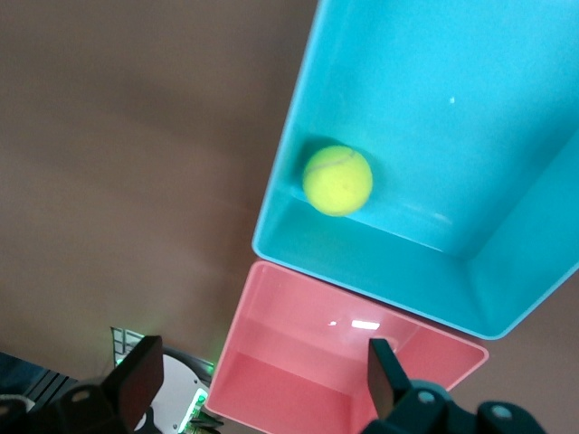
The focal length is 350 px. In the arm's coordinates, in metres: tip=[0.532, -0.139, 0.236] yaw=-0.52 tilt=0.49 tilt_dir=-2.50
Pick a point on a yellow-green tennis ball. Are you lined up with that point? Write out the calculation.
Yellow-green tennis ball: at (336, 174)
Where the gripper would land: (319, 179)
Error right in the image: about 0.015 m
Error up in the image: about 0.006 m
Image right, in the arm's axes = (cos(yaw), sin(yaw)) = (cos(-0.52), sin(-0.52)) = (0.868, -0.497)
Image up, in the arm's axes = (-sin(yaw), cos(yaw)) = (0.497, 0.868)
Move = error right * image right + error up * image up = 0.015 * (0.868, -0.497) + 0.006 * (0.497, 0.868) = (0.016, -0.002) m
New position = tip + move = (0.532, -0.139) + (0.016, -0.002) = (0.548, -0.141) m
Length of the move = sqrt(0.016^2 + (-0.002)^2) = 0.016 m
Lined up (within 0.02 m)? 0.016 < 0.02, so yes
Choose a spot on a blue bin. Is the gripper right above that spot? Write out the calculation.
Blue bin: at (455, 94)
Where the gripper would land: (319, 179)
Error right in the image: about 0.110 m
Error up in the image: about 0.066 m
Image right, in the arm's axes = (cos(yaw), sin(yaw)) = (cos(-0.52), sin(-0.52)) = (0.868, -0.497)
Image up, in the arm's axes = (-sin(yaw), cos(yaw)) = (0.497, 0.868)
Move = error right * image right + error up * image up = 0.110 * (0.868, -0.497) + 0.066 * (0.497, 0.868) = (0.128, 0.003) m
New position = tip + move = (0.532, -0.139) + (0.128, 0.003) = (0.660, -0.136) m
Length of the move = sqrt(0.128^2 + 0.003^2) = 0.128 m
Lined up (within 0.02 m)? 0.128 >= 0.02, so no
